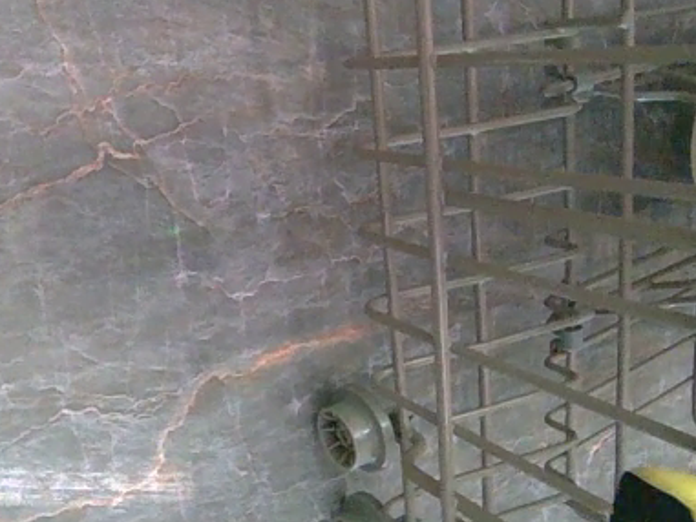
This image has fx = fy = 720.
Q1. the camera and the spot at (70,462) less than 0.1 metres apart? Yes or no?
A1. No

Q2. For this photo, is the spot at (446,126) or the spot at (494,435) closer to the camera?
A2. The spot at (446,126)

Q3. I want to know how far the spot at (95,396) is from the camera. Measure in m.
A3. About 0.244 metres

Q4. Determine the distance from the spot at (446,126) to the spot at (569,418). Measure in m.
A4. About 0.181 metres

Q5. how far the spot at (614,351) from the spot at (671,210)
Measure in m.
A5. About 0.086 metres

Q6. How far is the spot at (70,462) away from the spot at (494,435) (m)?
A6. About 0.220 metres

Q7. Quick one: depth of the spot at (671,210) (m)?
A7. About 0.435 metres

